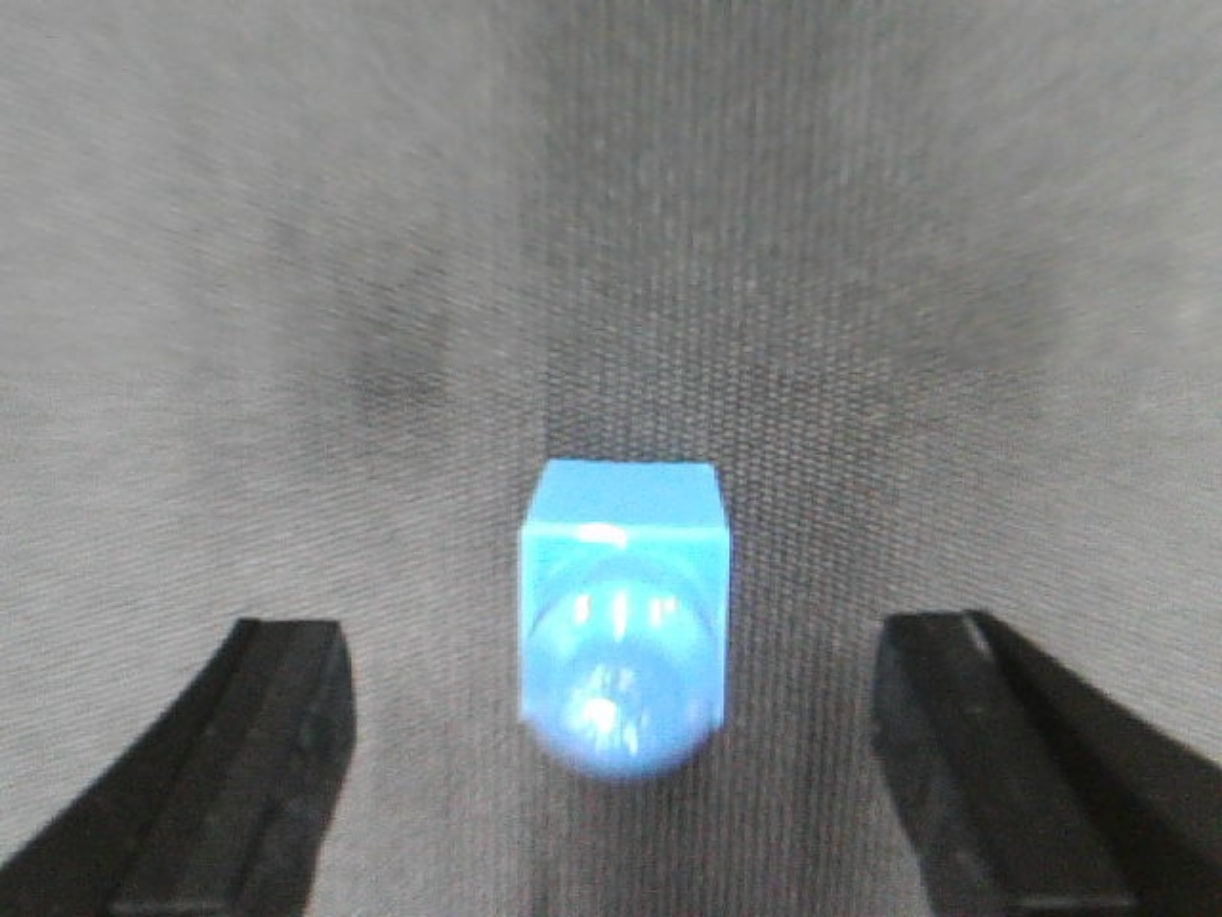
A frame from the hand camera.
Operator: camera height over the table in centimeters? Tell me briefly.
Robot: It's 16.0 cm up.
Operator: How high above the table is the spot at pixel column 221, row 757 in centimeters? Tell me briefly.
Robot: Its height is 8.6 cm.
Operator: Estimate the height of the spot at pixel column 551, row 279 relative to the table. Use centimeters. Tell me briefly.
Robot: It's 0.0 cm up.
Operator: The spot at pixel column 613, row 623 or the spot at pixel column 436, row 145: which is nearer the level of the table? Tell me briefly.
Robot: It's the spot at pixel column 436, row 145.
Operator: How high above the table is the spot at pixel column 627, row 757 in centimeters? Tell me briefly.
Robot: It's 5.3 cm up.
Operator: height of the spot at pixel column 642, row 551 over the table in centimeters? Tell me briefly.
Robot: Its height is 3.9 cm.
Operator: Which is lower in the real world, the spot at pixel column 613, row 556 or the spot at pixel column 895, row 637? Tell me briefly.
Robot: It's the spot at pixel column 613, row 556.
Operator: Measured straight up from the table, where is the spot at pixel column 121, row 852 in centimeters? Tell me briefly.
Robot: It's 9.9 cm up.
